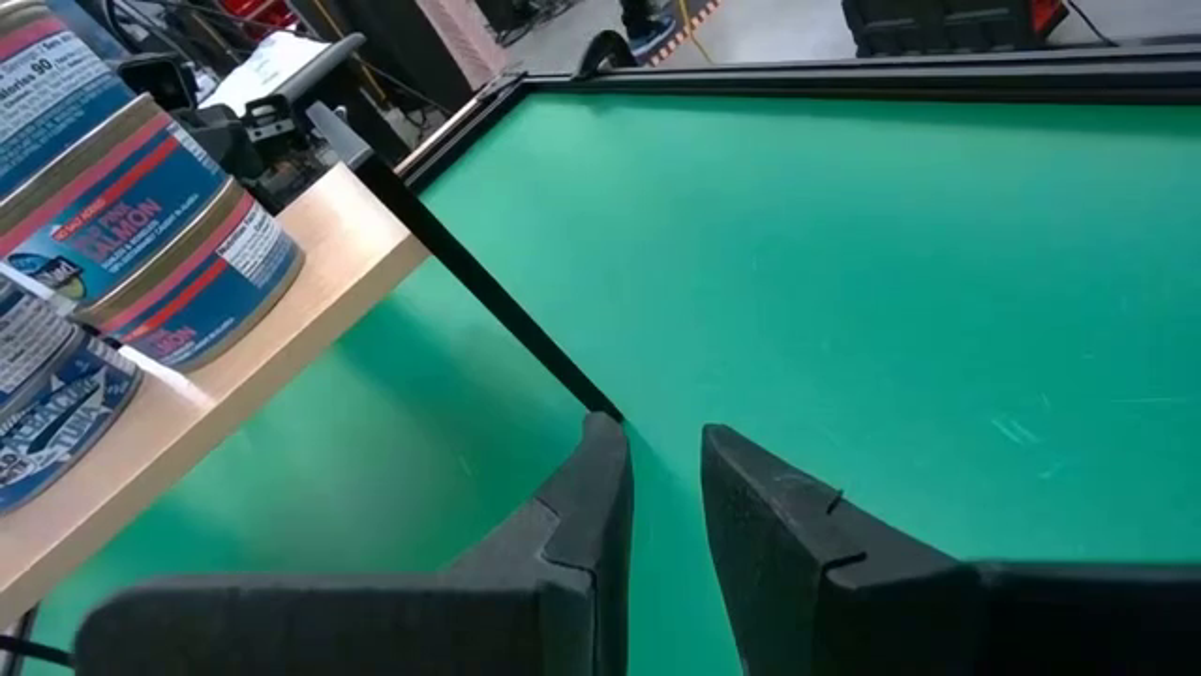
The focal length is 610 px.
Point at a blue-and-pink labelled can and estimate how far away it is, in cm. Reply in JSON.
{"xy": [211, 284], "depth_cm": 24.8}
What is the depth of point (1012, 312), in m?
0.248
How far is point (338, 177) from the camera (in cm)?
36.1
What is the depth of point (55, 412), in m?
0.259
